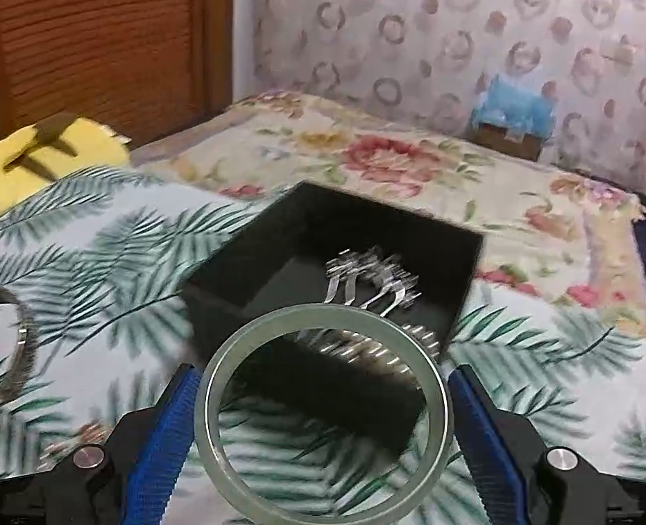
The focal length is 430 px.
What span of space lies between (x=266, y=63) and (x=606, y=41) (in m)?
1.750

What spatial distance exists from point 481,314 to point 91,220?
0.332 m

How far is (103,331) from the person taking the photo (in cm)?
24.6

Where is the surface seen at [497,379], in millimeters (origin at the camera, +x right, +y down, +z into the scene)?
(103, 69, 230)

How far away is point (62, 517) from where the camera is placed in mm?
54

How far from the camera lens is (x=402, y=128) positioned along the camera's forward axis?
4.385ft

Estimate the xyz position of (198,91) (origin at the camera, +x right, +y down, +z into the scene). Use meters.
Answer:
(-0.417, -0.572, 1.305)

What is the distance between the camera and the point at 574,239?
2.956 feet

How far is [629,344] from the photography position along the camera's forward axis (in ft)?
0.798

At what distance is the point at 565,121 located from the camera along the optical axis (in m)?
1.690

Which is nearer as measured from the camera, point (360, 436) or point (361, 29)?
point (360, 436)

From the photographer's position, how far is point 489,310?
0.273 m

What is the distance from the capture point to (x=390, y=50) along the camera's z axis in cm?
187.9

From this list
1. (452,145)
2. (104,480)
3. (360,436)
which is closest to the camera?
(104,480)

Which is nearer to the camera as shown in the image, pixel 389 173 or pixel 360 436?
pixel 360 436

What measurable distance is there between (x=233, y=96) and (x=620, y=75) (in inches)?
80.02

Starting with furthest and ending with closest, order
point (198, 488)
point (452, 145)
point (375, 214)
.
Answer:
1. point (452, 145)
2. point (375, 214)
3. point (198, 488)

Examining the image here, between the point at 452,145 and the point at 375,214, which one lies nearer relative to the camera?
the point at 375,214

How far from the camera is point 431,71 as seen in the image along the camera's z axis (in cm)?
185.9

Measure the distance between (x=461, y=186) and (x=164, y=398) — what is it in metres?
1.077

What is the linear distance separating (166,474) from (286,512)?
0.031m

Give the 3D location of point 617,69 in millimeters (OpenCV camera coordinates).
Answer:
(1318, -871, 1432)

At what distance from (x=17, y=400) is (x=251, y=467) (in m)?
0.148
